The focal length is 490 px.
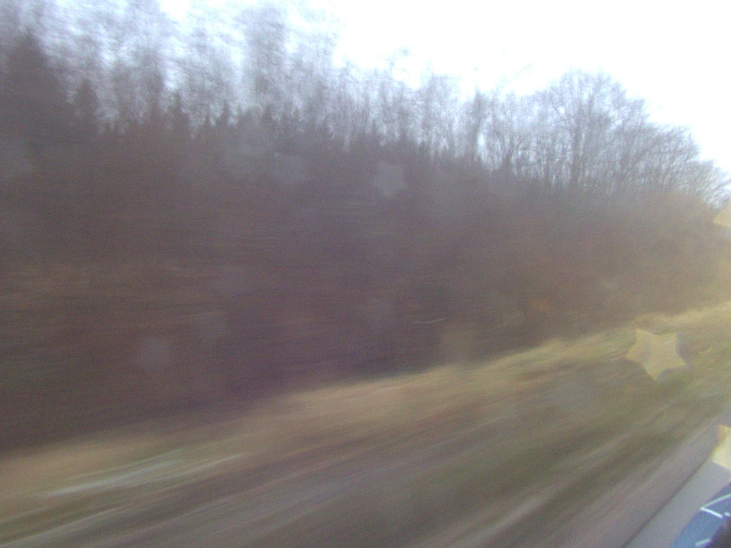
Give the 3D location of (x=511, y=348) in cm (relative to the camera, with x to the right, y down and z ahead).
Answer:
(302, 150, 1070)

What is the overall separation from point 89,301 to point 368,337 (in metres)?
4.94

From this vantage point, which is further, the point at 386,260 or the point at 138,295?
the point at 386,260

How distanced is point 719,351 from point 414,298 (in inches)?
215

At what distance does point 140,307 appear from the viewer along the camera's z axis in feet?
18.5

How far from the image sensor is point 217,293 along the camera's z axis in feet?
28.1

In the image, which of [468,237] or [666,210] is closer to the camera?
[468,237]

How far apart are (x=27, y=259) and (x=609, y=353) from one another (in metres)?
10.2

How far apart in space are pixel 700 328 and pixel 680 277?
13356mm

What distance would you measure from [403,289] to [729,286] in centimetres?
3358

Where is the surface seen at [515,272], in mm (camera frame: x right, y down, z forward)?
(3769, -44, 12955)

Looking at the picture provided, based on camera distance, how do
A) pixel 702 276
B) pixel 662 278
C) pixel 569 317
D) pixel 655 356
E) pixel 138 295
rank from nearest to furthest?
pixel 138 295
pixel 655 356
pixel 569 317
pixel 662 278
pixel 702 276

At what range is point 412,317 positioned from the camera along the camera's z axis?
955 centimetres

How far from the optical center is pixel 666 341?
1127 centimetres

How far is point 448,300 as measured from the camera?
11567 millimetres

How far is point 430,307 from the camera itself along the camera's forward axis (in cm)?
1096

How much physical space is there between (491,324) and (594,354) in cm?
373

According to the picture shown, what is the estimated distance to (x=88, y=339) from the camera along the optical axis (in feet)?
18.3

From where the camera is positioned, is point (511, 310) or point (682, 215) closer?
point (511, 310)

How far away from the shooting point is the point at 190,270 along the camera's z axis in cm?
677

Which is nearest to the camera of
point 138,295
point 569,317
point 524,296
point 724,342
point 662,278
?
point 138,295

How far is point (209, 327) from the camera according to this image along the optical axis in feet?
23.6

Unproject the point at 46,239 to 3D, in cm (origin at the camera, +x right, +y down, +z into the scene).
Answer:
(-492, -51, 721)
